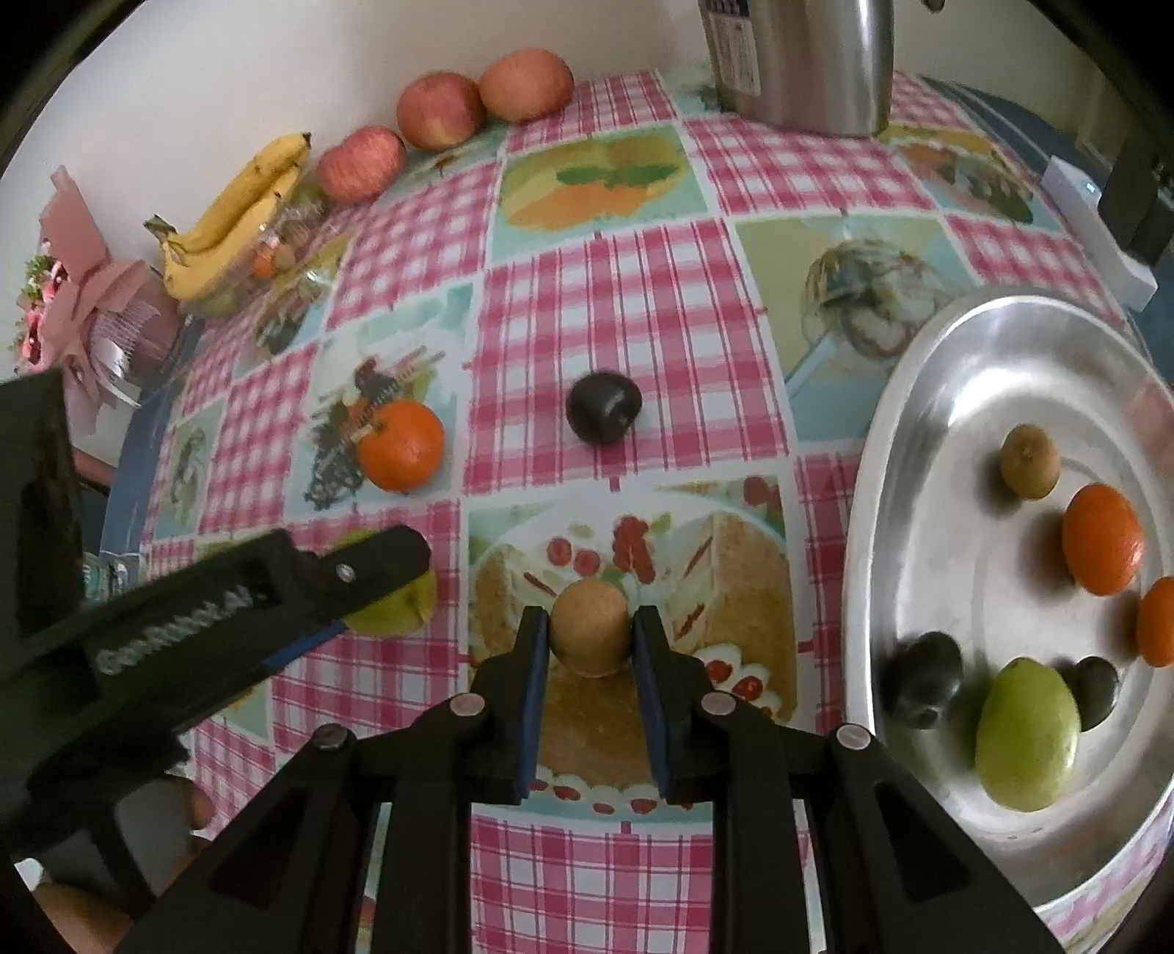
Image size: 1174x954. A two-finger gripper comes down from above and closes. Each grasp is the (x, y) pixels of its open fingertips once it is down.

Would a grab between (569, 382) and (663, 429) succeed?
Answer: Yes

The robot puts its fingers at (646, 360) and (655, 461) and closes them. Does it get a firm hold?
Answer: No

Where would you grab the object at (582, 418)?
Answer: [[548, 448], [666, 381]]

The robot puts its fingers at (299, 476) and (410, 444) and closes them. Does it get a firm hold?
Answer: No

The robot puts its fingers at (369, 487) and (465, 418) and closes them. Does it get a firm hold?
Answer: Yes

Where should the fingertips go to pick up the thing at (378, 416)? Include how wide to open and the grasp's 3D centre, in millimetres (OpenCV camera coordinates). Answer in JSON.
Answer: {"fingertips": [[381, 517], [452, 394]], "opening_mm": 60, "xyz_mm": [-71, -21, 178]}

